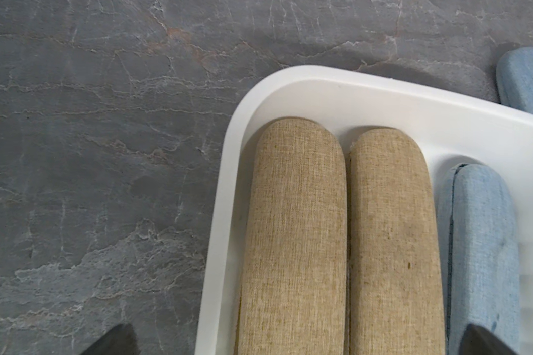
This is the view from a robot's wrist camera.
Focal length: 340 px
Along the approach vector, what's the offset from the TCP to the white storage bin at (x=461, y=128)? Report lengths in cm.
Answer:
15.1
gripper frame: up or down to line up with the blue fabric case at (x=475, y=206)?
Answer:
down
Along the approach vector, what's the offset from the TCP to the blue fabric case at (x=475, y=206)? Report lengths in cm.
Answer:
13.3
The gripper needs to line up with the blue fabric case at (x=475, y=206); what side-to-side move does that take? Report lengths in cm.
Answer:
12.4 right
